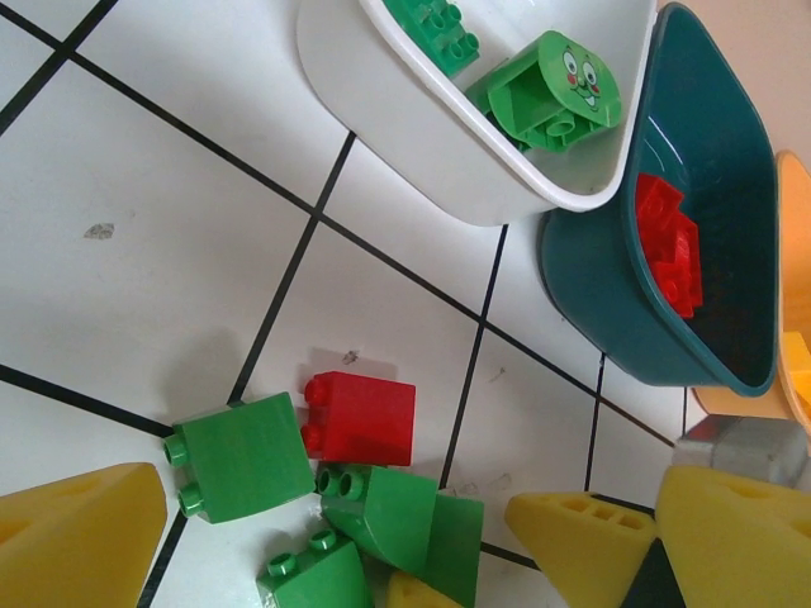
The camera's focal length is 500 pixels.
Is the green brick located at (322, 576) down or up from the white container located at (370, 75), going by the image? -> down
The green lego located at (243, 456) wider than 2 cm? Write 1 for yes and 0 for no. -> 1
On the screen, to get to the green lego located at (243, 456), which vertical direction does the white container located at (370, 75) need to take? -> down
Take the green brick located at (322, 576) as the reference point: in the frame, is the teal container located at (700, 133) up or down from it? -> up
